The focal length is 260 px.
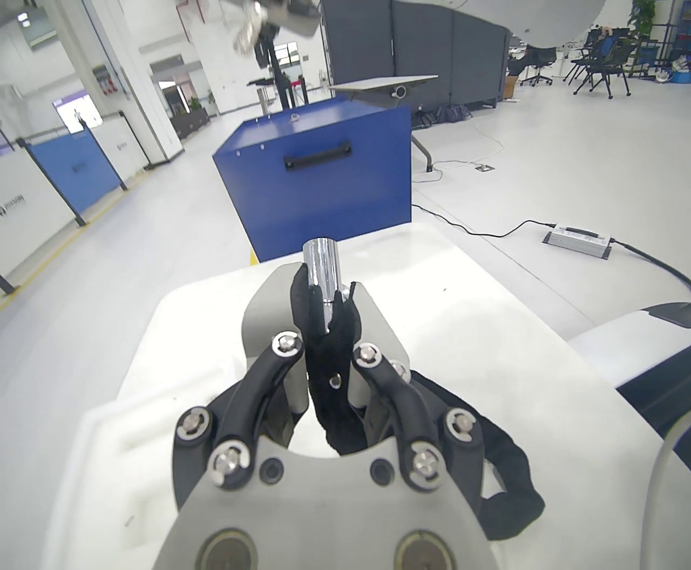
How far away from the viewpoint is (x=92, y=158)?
3714mm

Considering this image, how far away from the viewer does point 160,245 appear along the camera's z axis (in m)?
2.283

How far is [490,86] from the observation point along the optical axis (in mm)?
3650

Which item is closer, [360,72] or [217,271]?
[217,271]

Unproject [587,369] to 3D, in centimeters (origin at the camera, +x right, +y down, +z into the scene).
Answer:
(28.3, 8.8, 26.7)

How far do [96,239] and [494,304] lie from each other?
3756mm

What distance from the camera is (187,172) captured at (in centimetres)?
417.7

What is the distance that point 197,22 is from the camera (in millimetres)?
5052

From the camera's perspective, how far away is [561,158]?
2.111 meters

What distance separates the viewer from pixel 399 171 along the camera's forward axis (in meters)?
0.574

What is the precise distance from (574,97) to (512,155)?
2868mm

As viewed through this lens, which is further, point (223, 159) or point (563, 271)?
point (563, 271)

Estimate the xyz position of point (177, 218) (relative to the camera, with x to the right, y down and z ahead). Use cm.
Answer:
(-163.7, -76.2, 271.1)

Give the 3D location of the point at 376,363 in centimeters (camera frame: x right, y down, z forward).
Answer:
(1.5, 2.5, 8.6)

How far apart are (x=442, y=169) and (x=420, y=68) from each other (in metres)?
2.101

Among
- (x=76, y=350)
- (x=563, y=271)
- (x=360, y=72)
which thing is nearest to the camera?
(x=563, y=271)

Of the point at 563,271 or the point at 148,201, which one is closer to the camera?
the point at 563,271

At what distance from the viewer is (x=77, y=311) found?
1720mm

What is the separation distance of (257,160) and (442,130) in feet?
12.410

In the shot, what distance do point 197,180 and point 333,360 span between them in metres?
4.375

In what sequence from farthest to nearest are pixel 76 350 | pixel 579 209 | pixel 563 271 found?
pixel 579 209, pixel 76 350, pixel 563 271

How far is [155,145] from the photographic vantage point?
4.805 m

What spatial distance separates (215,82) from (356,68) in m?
4.439
